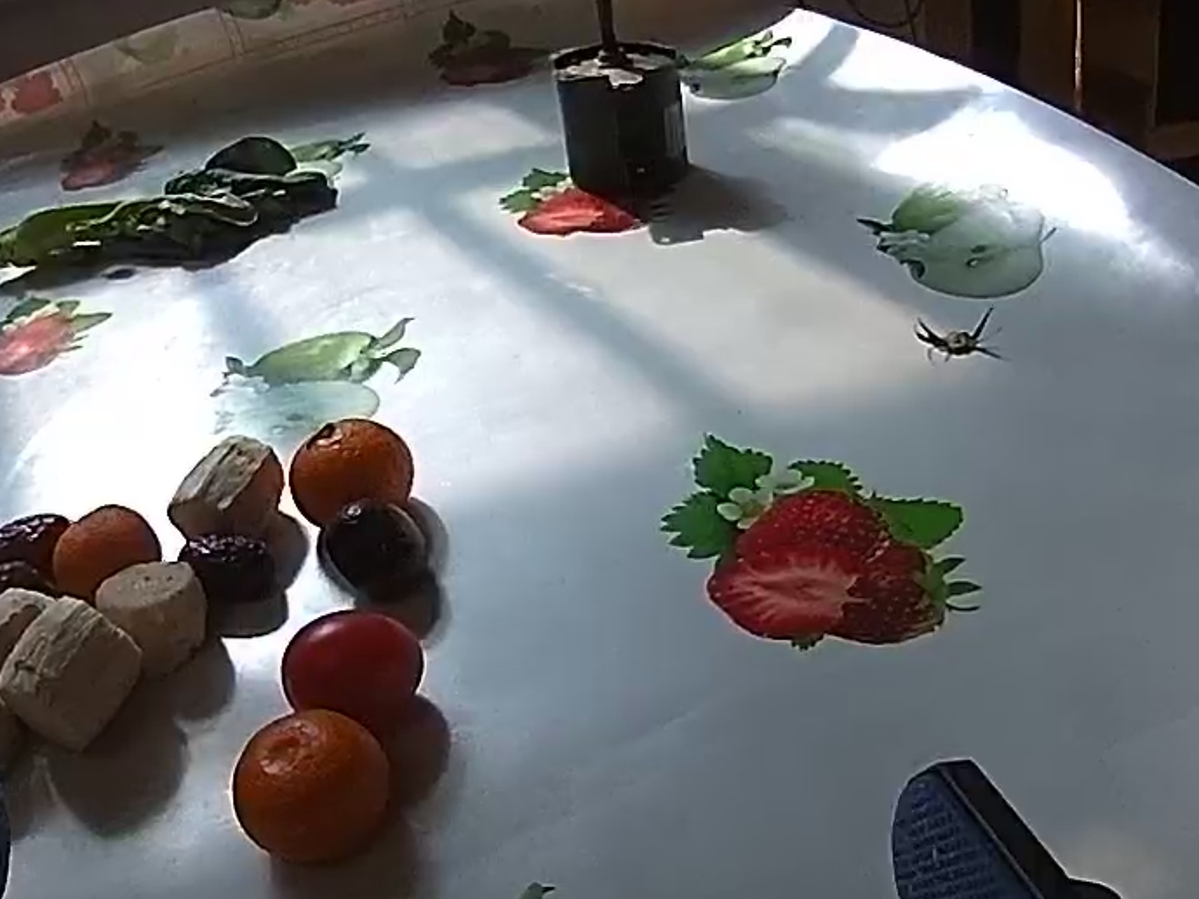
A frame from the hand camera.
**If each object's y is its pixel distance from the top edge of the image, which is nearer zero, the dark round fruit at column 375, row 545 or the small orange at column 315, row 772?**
the dark round fruit

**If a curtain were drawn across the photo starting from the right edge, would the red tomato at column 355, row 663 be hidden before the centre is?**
no

